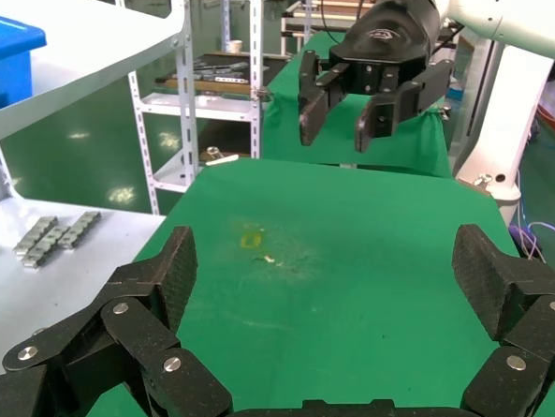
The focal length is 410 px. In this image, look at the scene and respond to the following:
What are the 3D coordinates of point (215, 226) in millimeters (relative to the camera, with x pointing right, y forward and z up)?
(-104, 696, -30)

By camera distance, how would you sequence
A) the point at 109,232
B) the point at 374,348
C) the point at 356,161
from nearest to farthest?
the point at 374,348
the point at 109,232
the point at 356,161

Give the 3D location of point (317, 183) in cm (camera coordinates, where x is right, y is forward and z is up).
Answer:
(8.3, 82.9, 5.2)

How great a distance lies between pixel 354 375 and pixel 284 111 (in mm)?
1044

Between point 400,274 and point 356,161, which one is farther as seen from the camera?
point 356,161

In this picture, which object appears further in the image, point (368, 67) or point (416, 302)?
point (416, 302)

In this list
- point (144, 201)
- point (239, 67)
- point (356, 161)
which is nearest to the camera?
point (356, 161)

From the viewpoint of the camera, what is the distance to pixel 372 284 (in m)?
0.585

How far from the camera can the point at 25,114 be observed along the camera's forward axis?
15.63 inches

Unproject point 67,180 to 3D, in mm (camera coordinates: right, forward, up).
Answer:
(-1227, 2435, 165)

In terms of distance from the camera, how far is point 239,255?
2.082 feet

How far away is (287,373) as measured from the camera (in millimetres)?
459

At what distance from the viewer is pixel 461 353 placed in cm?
48.6

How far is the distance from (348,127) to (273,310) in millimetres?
989

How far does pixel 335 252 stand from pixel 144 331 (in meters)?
0.564

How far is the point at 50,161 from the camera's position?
8.580 ft

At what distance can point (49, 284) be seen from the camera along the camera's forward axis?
737 millimetres

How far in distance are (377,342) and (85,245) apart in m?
0.612

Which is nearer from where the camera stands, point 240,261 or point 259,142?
point 240,261

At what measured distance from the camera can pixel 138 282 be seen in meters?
0.121

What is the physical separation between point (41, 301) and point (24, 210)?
319mm

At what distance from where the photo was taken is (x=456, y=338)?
506mm

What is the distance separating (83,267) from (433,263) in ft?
2.055
